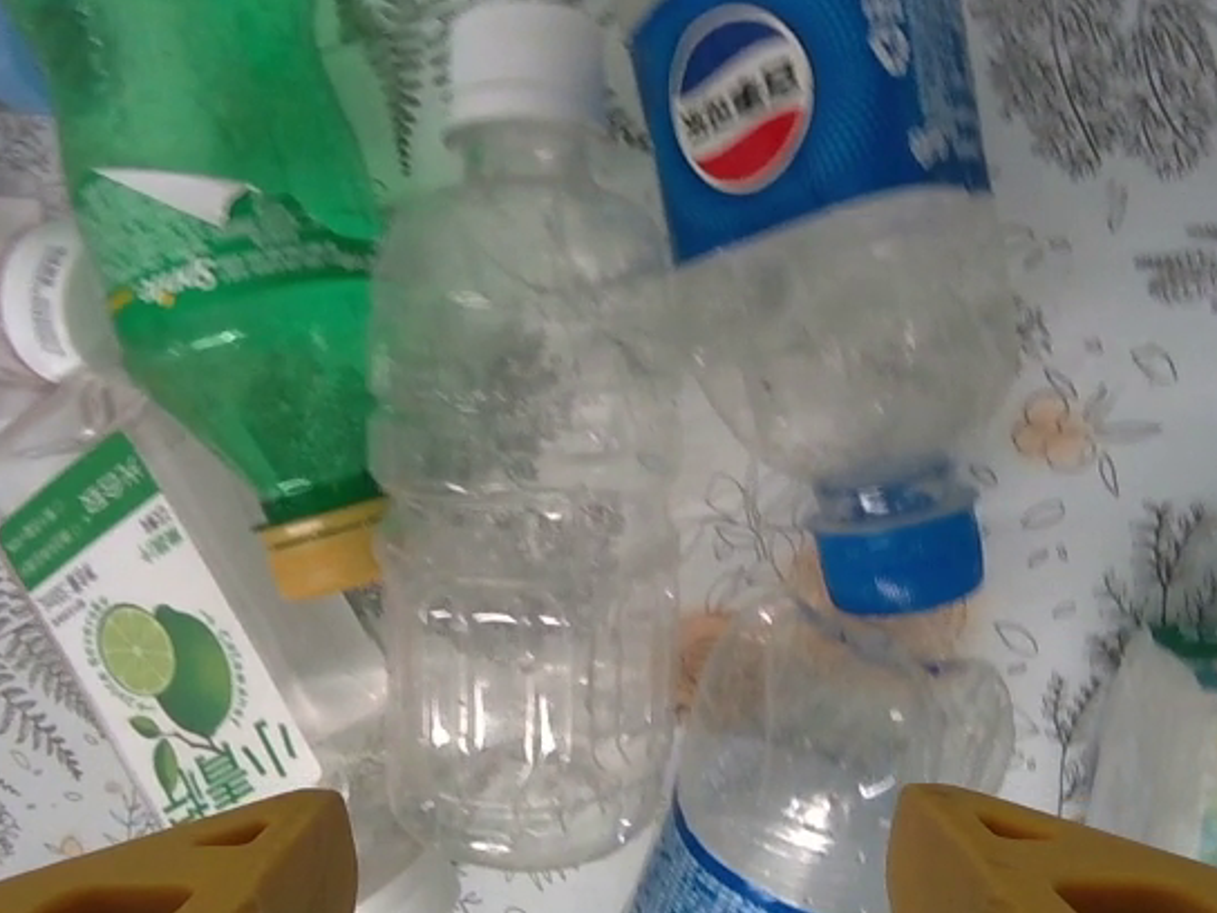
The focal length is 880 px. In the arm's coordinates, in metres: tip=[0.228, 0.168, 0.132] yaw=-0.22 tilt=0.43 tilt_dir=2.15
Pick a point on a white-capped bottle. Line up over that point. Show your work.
White-capped bottle: pixel (515, 538)
Spot straight below the gripper: (761, 609)
Gap right in the picture ≈ -0.041 m
Gap up in the picture ≈ 0.018 m
Picture right, in the arm's axes = (cos(yaw), sin(yaw)) = (cos(-0.22), sin(-0.22)) = (0.976, -0.218)
Picture up, in the arm's axes = (-sin(yaw), cos(yaw)) = (0.218, 0.976)
Move = gap right × picture right + gap up × picture up = -0.041 × (0.976, -0.218) + 0.018 × (0.218, 0.976) = (-0.036, 0.027) m
Goal = tip + move = (0.228, 0.168) + (-0.036, 0.027) = (0.192, 0.195) m
Length of the move = √((-0.036)² + 0.027²) = 0.045 m
Lined up already (within 0.02 m)? 0.045 ≥ 0.02, so no
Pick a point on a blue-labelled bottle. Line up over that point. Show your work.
Blue-labelled bottle: pixel (761, 896)
Spot straight below the gripper: (761, 609)
Gap right in the picture ≈ 0.005 m
Gap up in the picture ≈ -0.046 m
Picture right, in the arm's axes = (cos(yaw), sin(yaw)) = (cos(-0.22), sin(-0.22)) = (0.976, -0.218)
Picture up, in the arm's axes = (-sin(yaw), cos(yaw)) = (0.218, 0.976)
Move = gap right × picture right + gap up × picture up = 0.005 × (0.976, -0.218) + (-0.046) × (0.218, 0.976) = (-0.005, -0.046) m
Goal = tip + move = (0.228, 0.168) + (-0.005, -0.046) = (0.223, 0.122) m
Length of the move = √((-0.005)² + (-0.046)²) = 0.046 m
Lined up already (within 0.02 m)? 0.046 ≥ 0.02, so no
